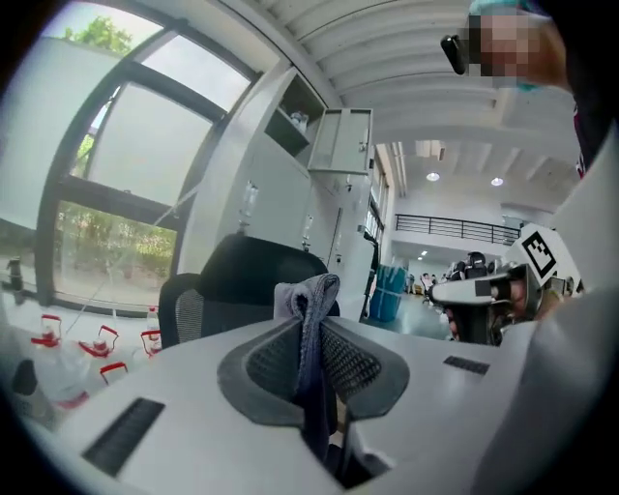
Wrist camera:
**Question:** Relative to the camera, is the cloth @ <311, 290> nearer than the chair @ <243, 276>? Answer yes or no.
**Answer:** Yes.

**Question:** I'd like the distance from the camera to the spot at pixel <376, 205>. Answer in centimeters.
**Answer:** Somewhere near 418.4 centimeters.

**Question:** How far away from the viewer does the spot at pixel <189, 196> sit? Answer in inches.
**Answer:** 23.1 inches from the camera.

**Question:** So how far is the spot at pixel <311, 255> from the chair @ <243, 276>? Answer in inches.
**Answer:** Estimated: 8.7 inches.

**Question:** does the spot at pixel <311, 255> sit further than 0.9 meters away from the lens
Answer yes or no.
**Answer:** No.

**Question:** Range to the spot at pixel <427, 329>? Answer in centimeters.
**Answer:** About 189.6 centimeters from the camera.

